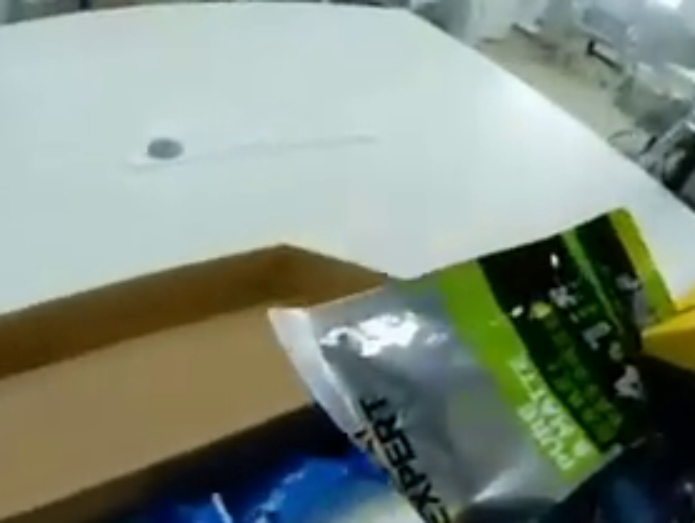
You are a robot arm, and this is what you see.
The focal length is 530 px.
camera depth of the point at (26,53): 69 cm.
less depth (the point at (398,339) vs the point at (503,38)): The point at (398,339).
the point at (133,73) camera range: 67 cm.
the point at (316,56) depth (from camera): 82 cm.
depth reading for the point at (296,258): 37 cm.
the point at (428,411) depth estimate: 13 cm.
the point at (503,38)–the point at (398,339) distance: 458 cm.
